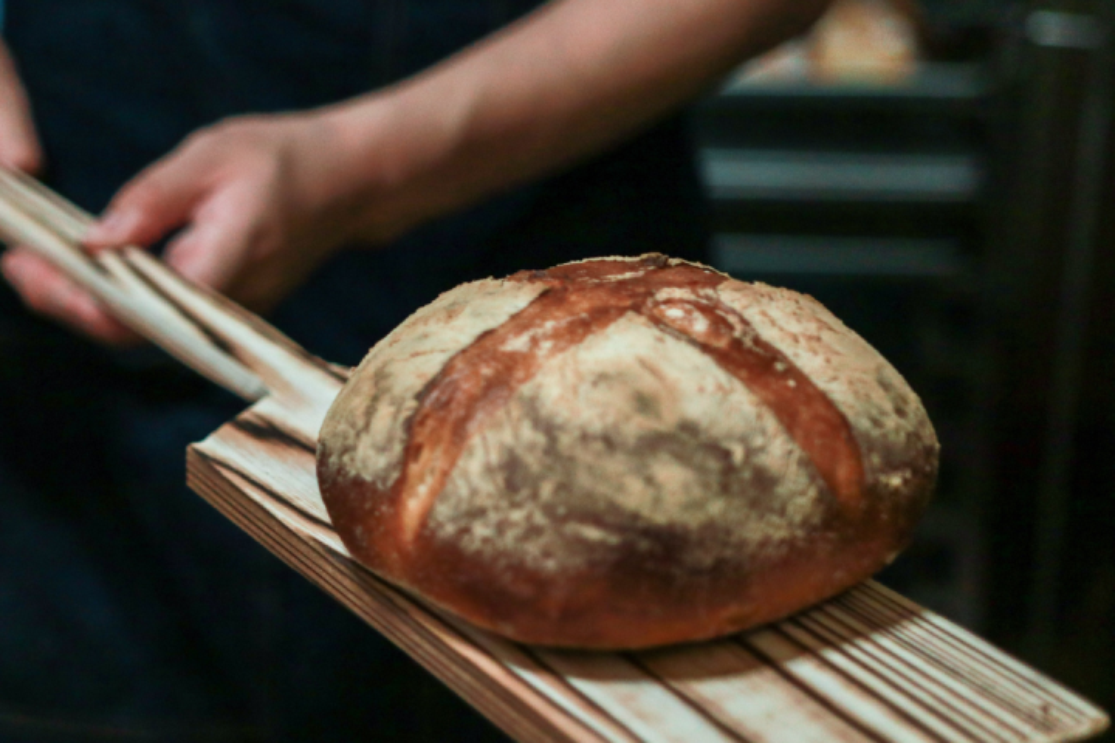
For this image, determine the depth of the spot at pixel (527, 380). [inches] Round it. 24
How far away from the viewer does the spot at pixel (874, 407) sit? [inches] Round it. 24
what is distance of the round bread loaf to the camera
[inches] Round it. 23
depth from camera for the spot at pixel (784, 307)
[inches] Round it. 25
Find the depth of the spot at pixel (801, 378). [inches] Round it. 24
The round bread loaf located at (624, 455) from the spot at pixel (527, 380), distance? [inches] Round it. 2
